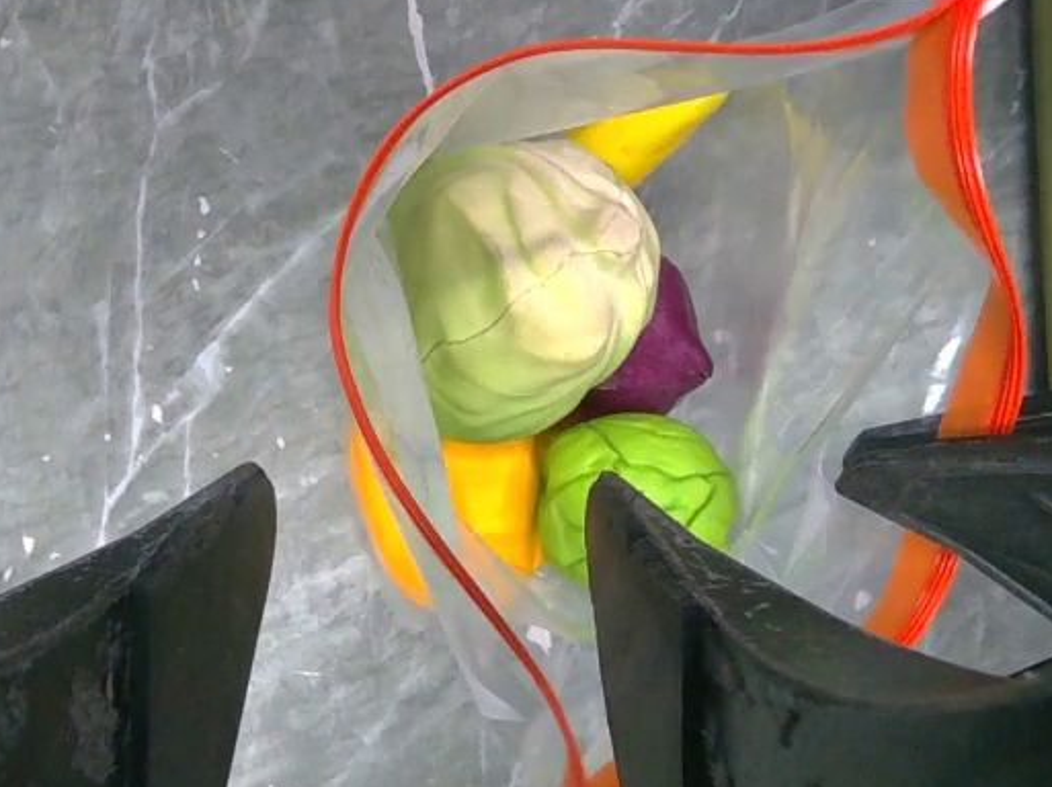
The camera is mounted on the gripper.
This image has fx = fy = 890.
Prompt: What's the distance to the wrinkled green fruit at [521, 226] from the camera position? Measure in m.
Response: Roughly 0.235m

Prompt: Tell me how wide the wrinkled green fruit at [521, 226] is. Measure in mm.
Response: Roughly 72mm

